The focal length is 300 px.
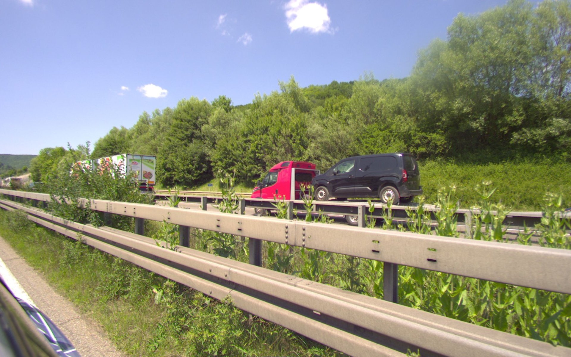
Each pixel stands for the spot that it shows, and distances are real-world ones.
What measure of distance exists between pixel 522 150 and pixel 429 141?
20.2 feet

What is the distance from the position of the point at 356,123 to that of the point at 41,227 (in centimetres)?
2541

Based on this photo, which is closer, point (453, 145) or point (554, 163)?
point (554, 163)

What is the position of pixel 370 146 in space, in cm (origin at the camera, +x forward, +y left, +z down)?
(2685, -805, -274)

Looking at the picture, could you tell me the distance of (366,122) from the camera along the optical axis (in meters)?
29.0

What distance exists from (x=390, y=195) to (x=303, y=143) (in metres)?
26.7

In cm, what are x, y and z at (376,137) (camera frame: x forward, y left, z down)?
(2687, -859, -352)

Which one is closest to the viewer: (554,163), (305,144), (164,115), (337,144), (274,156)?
(554,163)

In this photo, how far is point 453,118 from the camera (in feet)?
73.7

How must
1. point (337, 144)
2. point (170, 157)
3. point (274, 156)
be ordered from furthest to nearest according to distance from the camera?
point (170, 157) > point (274, 156) > point (337, 144)

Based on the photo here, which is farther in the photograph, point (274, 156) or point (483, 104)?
point (274, 156)

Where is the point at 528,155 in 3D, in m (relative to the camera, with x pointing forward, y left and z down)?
(20.02, -16.66, -1.44)

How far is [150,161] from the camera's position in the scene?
2536cm

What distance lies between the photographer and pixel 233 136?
3970cm

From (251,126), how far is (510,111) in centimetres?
2487

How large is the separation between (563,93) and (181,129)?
4156cm

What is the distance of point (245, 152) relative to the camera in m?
34.9

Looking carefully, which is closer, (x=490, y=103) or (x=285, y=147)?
(x=490, y=103)

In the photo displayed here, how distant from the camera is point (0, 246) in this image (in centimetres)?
686

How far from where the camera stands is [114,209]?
4.66m

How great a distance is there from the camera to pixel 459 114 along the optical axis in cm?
2040

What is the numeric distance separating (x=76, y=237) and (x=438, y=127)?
1018 inches

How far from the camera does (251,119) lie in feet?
116
